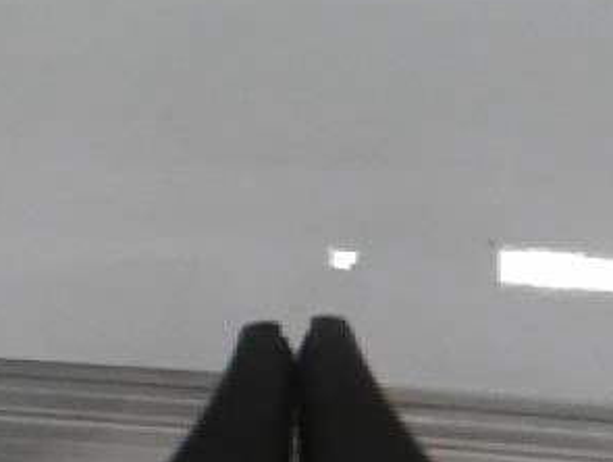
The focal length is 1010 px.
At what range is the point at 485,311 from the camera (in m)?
0.171

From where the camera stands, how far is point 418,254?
17.2 cm

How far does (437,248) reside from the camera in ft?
0.564

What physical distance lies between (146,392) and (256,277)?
0.086 feet

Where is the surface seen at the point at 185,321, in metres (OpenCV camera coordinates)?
(-0.021, 0.015, 0.176)

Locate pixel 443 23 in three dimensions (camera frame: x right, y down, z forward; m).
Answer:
(0.023, -0.035, 0.170)

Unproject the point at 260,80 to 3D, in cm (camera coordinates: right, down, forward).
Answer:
(-0.8, -2.6, 17.4)

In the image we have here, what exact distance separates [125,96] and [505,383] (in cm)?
8.0

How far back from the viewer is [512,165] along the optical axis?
0.171 metres

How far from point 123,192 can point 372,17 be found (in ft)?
0.173

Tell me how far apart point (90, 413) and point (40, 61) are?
61 millimetres

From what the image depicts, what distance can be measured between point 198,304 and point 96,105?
0.039 metres

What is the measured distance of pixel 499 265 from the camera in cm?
17.1

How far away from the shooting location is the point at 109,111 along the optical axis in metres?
0.176

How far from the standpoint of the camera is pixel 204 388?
0.174 m

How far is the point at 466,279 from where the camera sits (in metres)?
0.172

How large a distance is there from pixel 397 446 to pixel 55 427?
0.098 metres

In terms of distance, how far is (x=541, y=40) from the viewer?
0.555ft
